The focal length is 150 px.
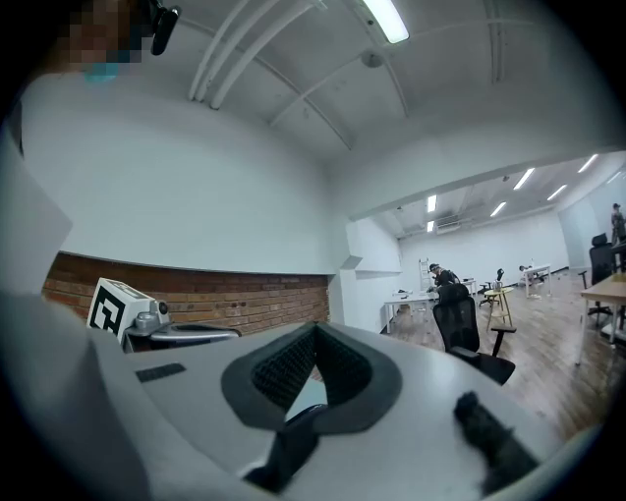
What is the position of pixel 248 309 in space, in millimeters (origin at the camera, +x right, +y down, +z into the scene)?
(-499, 457, 1049)

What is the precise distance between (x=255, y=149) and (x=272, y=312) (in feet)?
4.957

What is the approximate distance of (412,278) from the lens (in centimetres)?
583.4

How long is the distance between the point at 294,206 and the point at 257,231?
0.535 meters

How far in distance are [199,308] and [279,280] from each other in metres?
0.694

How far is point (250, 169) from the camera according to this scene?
1143 millimetres

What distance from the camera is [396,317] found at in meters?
4.275

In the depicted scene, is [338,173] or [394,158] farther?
[338,173]

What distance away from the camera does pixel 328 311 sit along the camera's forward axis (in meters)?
1.792

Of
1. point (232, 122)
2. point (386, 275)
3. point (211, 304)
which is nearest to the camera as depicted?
point (211, 304)

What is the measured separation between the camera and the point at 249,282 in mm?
1106

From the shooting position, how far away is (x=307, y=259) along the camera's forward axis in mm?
1481

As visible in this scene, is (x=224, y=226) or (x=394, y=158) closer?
(x=224, y=226)

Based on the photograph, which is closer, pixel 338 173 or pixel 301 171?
pixel 301 171

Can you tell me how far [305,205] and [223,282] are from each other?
1.136m

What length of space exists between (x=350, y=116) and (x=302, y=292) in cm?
231.7

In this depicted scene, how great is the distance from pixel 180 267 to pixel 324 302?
151.4cm

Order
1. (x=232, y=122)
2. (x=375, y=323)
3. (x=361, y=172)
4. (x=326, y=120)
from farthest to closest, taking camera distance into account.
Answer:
(x=375, y=323)
(x=361, y=172)
(x=326, y=120)
(x=232, y=122)

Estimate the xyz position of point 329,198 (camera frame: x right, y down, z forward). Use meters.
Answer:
(0.245, -0.760, 2.111)

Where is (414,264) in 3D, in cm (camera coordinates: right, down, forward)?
(450.4, 63.9, 585.0)

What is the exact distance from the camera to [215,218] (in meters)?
0.874

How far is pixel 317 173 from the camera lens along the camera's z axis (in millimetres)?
2014

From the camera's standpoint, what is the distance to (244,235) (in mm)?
1018
